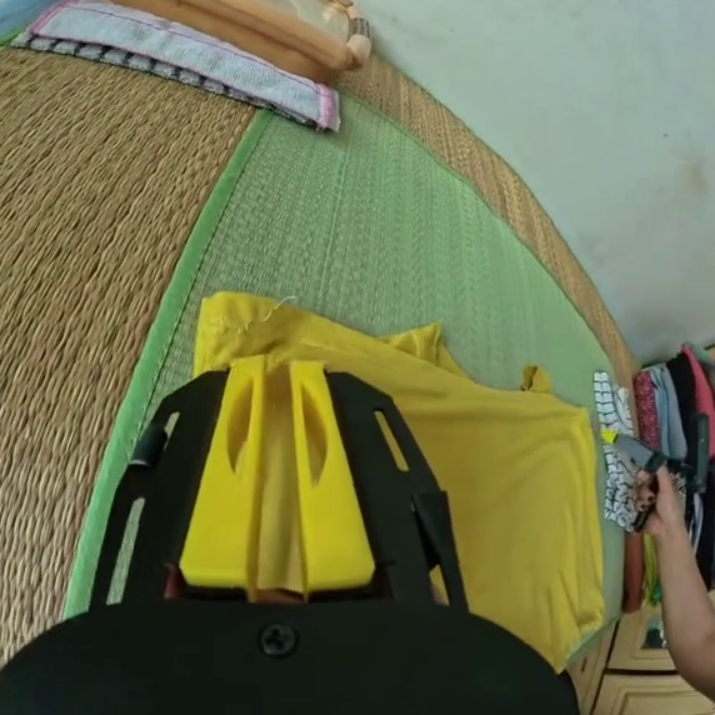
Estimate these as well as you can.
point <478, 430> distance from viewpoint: 356 millimetres
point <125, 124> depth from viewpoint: 218 millimetres
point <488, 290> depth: 516 millimetres
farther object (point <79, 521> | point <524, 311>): Point <524, 311>
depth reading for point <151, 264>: 206 millimetres
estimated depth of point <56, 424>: 140 millimetres
